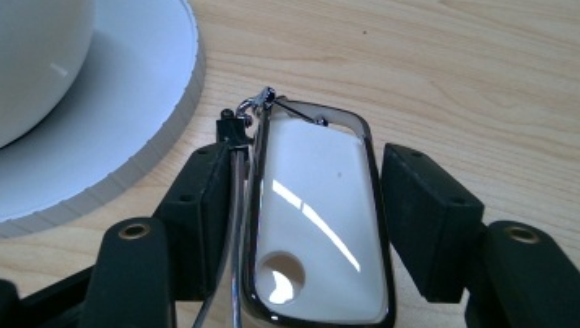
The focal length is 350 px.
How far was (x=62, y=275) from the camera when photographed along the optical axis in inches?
5.27

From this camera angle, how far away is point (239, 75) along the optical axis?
0.587 ft

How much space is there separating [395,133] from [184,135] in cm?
9.7

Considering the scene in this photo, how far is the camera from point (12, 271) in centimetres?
13.4

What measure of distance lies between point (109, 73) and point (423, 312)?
168 mm

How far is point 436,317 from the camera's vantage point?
12.8cm

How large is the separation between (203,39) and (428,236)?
16.0 cm

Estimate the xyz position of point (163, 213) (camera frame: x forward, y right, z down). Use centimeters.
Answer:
(7.1, -2.6, 1.0)

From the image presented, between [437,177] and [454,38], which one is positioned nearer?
[437,177]

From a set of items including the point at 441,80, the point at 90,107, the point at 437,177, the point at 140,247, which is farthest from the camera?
the point at 441,80

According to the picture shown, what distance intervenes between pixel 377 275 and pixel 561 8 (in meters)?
0.214

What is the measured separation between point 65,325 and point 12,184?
0.346 feet

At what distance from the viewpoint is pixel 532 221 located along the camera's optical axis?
14.5 centimetres

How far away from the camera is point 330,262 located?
7.8cm

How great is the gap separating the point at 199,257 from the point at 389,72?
14.4cm

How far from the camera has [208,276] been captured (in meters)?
0.075

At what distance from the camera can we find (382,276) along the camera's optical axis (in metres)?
0.078

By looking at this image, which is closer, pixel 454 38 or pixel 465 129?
pixel 465 129

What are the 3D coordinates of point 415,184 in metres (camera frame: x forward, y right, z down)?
(0.084, 0.029, 0.005)

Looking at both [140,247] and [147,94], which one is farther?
[147,94]

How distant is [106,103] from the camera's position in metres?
0.155

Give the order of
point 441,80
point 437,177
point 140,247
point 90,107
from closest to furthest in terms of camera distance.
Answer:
point 140,247, point 437,177, point 90,107, point 441,80

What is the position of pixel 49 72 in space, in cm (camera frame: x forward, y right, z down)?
(11.6, -8.2, -3.1)
